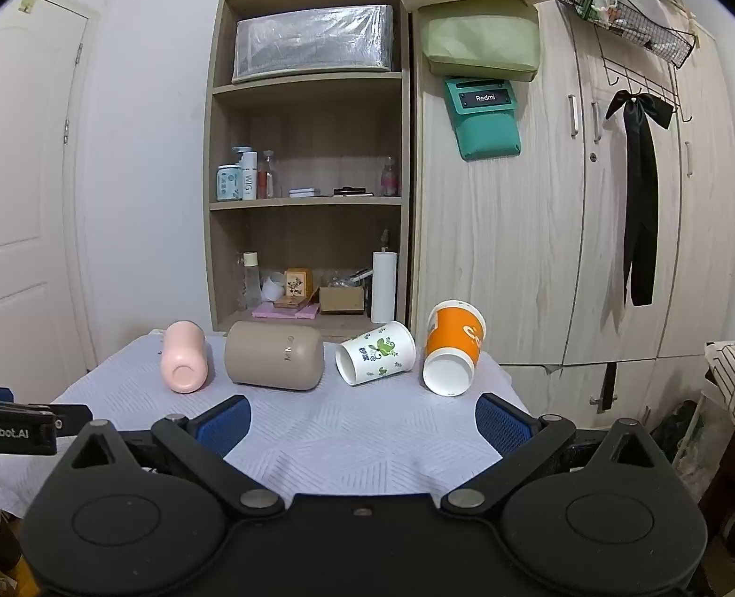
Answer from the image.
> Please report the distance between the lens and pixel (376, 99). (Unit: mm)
Maybe 850 millimetres.
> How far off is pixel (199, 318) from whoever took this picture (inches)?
Depth: 48.5 inches.
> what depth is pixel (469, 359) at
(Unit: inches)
Close to 15.3 inches.
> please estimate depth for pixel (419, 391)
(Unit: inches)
16.1 inches or so.
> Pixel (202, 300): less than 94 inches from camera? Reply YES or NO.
YES
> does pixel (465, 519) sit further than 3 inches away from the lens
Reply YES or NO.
NO
